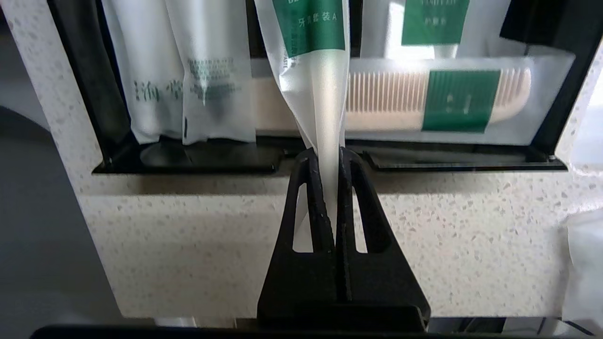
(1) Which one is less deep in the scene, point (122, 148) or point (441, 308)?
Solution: point (122, 148)
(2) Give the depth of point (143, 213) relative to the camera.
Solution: 20 centimeters
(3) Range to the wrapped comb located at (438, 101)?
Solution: 14 centimeters
